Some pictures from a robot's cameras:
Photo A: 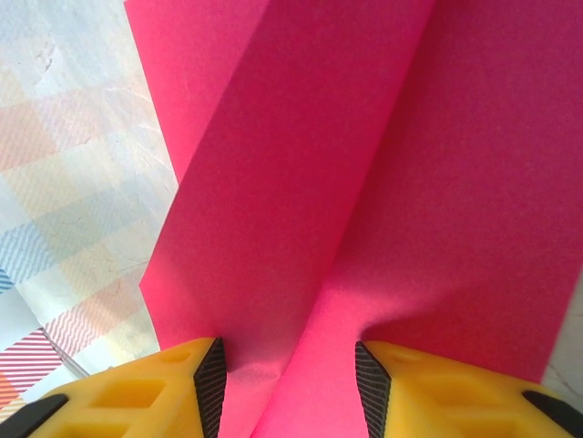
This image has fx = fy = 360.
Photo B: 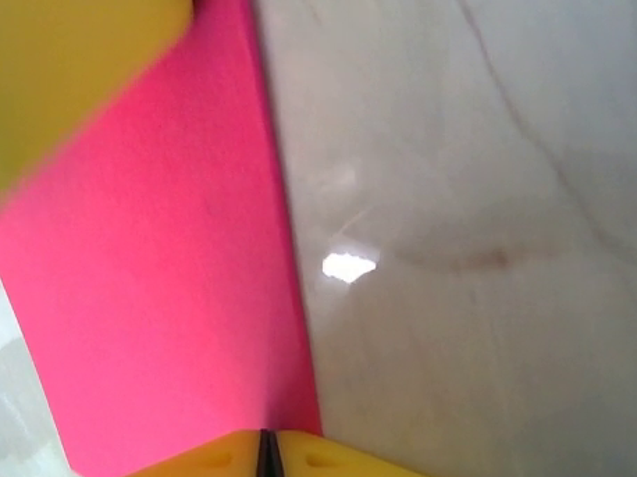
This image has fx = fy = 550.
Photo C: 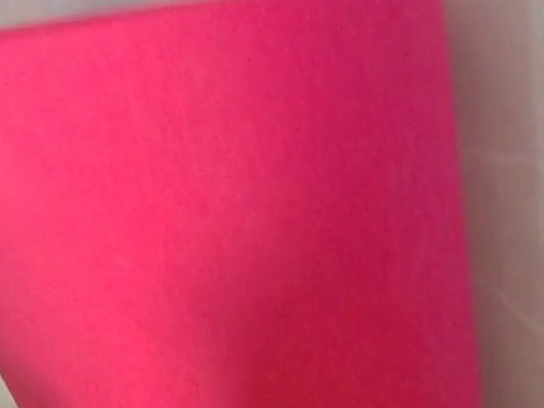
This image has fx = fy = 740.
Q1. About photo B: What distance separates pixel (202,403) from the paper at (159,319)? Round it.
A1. about 0.02 m

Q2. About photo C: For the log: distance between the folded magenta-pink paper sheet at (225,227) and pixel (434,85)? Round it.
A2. about 0.03 m

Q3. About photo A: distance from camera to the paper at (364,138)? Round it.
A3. about 0.06 m

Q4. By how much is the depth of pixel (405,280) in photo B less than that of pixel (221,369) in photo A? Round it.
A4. 0.02 m

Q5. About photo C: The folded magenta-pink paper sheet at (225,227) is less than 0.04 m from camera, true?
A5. nope

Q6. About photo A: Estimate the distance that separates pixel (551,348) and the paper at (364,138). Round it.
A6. about 0.05 m

